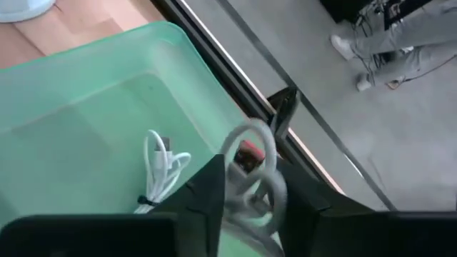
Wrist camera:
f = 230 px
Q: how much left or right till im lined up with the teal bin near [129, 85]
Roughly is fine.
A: It's 4 in to the left.
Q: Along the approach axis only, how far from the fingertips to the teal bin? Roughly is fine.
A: Still 5 in.
